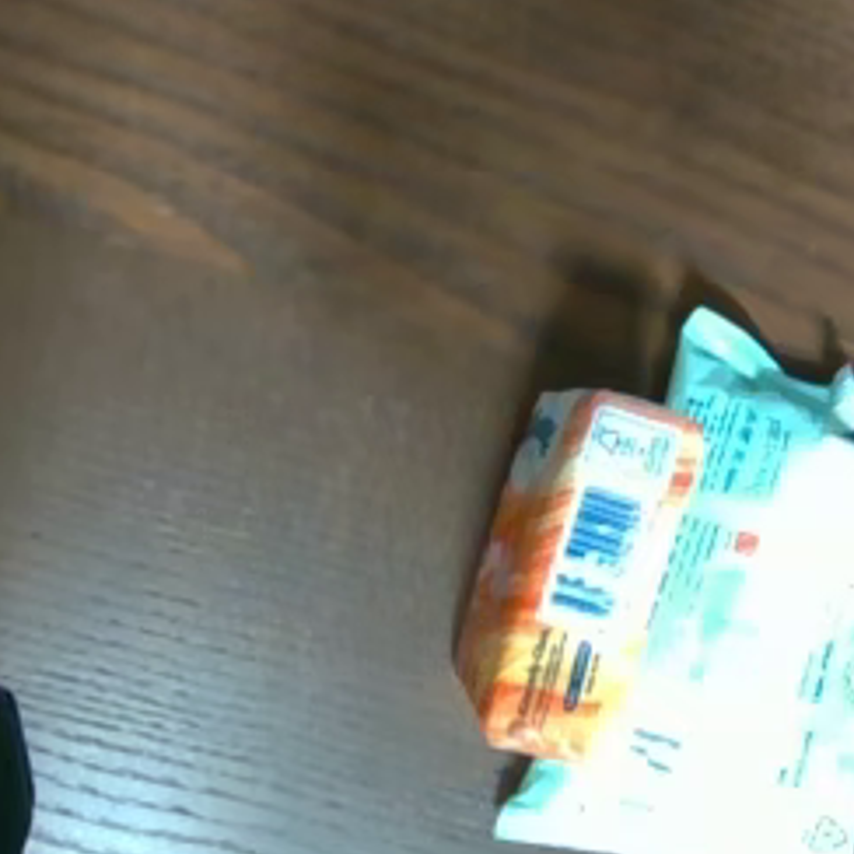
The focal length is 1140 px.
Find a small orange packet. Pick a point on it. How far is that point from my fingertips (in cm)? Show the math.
Where the fingertips would meet: at (476, 757), depth ≈ 9.5 cm
Small orange packet: at (607, 463), depth ≈ 23.1 cm
Ahead = object depth - fingertip depth = 23.1 - 9.5 = 13.6 cm
Right of the fingertips ≈ 2.5 cm
Down from the fingertips ≈ -1.2 cm
Total distance = sqrt(ahead^2 + right^2 + down^2) = sqrt(13.6^2 + 2.5^2 + (-1.2)^2) = 13.9 cm
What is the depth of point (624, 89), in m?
0.290
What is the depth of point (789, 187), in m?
0.294
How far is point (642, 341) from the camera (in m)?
0.287
